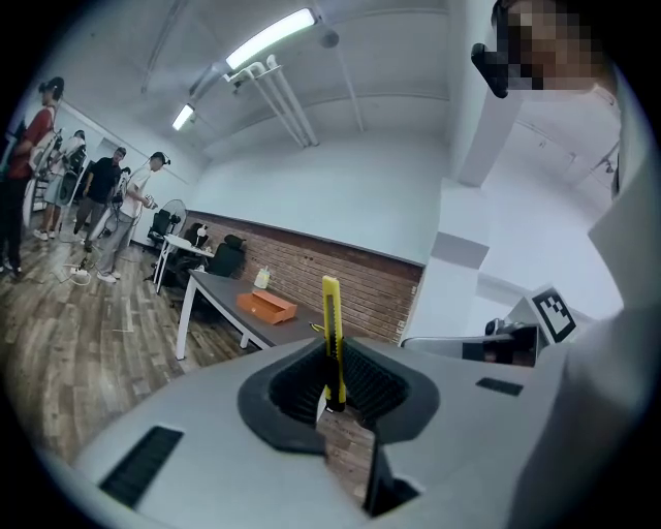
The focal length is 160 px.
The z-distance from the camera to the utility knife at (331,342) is 0.11 meters.
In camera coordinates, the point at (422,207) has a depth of 1.24 meters.
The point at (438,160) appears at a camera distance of 1.27 meters.
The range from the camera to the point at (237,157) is 2.73 meters.
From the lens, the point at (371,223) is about 1.37 meters away.
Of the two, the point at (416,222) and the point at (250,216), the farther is the point at (250,216).
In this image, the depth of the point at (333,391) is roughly 0.10 meters.
